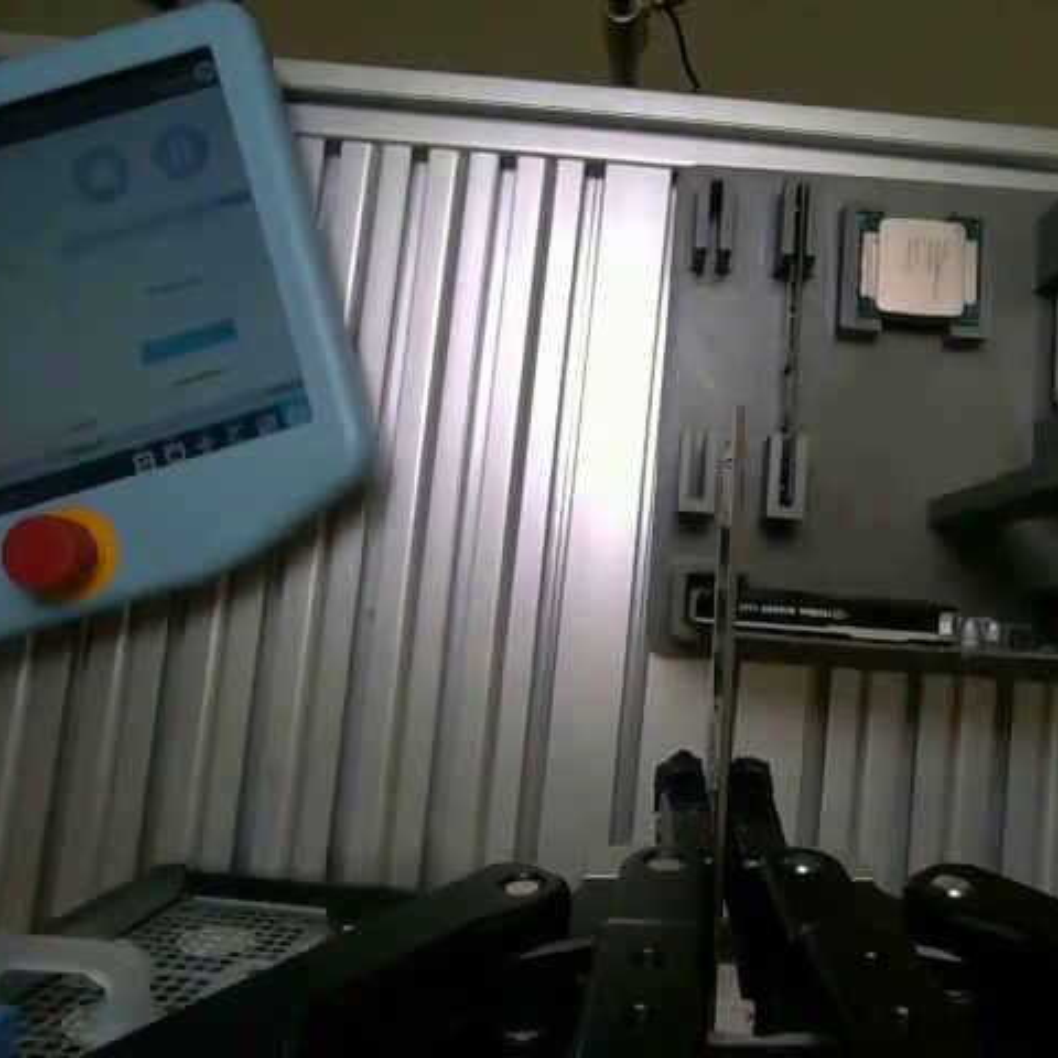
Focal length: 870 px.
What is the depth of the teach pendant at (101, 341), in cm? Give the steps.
Actual size ≈ 22.8 cm
Edge pixels: (24, 57), (169, 589)
Size in the image = √((169 − 24)² + (589 − 57)²) = 551 px
Distance from the camera = focal length × actual size / size in the image = 870 × 22.8 / 551 = 36.0 cm
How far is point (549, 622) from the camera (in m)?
0.373
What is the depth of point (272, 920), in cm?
33.6
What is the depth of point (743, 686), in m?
0.371
